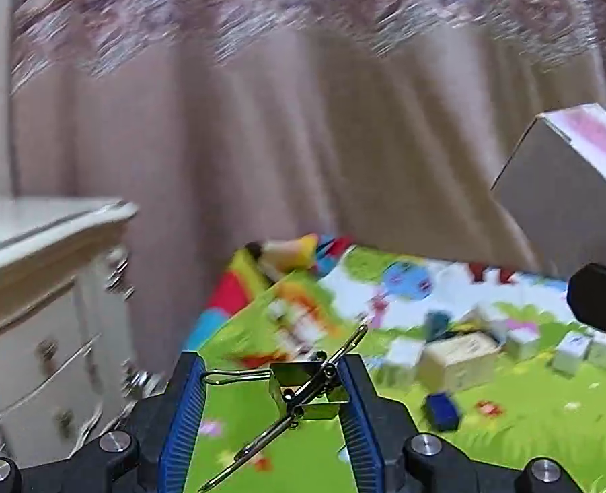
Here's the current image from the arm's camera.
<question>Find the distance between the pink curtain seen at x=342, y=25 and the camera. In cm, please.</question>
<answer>65.6 cm</answer>
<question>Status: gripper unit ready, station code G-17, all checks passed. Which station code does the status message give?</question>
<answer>The station code given is G-17.</answer>
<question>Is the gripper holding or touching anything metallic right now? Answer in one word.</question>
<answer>Yes</answer>
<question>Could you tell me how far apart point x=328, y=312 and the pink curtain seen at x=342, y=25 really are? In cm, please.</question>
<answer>49.4 cm</answer>
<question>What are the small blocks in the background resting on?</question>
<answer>A colourful, mostly green printed cloth or mat</answer>
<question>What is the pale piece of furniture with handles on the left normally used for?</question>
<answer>It is normally used for storing things such as clothes in its drawers.</answer>
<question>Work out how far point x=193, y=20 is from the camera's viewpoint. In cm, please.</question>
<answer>66.9 cm</answer>
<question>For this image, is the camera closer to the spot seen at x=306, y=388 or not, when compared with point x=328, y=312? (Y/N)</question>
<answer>Y</answer>
